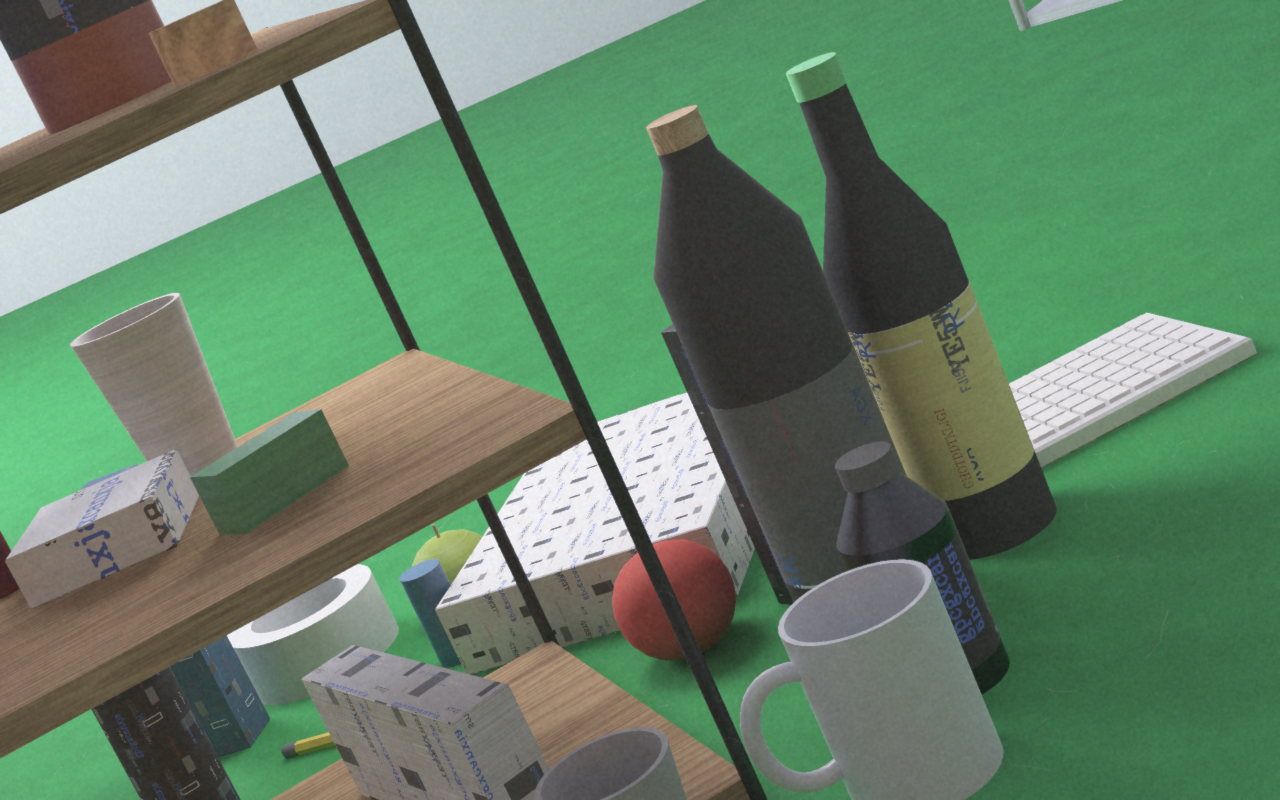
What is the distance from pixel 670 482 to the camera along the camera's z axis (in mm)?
1374

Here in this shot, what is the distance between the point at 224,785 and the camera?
1.27 meters

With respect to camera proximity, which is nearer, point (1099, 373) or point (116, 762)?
point (1099, 373)

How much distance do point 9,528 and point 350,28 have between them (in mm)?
1628

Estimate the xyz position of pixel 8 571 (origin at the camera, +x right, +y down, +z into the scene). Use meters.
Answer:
(-0.337, 0.092, 1.083)

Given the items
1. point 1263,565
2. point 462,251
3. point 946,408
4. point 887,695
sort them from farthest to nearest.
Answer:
point 462,251
point 946,408
point 1263,565
point 887,695

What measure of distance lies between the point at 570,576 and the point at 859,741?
0.39m

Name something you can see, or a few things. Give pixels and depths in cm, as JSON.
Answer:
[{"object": "bottle", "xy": [762, 345], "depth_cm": 108.8}]

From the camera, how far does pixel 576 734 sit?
114.9cm

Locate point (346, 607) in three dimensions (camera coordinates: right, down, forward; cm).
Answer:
(-20.8, 14.7, 143.5)

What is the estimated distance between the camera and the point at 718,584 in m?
1.20

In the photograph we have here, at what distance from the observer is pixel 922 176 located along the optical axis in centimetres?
213.3

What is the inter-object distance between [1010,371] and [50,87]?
739 mm

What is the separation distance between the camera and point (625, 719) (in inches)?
44.92

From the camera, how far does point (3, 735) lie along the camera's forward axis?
883 millimetres

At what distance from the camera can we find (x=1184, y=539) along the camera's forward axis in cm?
110.0

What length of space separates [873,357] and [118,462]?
5.007 feet

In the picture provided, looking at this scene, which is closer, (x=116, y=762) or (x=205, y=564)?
(x=205, y=564)
